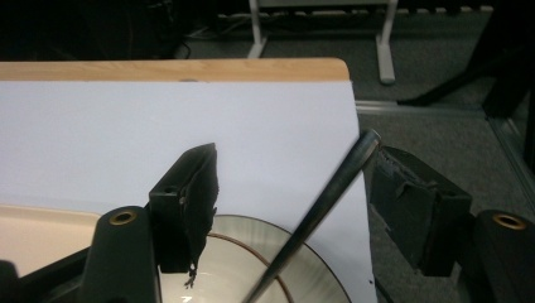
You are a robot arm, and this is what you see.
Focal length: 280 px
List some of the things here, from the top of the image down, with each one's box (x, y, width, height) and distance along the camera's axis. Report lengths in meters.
1. beige tray: [0, 205, 100, 71]; 0.244 m
2. white ceramic plate: [160, 216, 191, 87]; 0.147 m

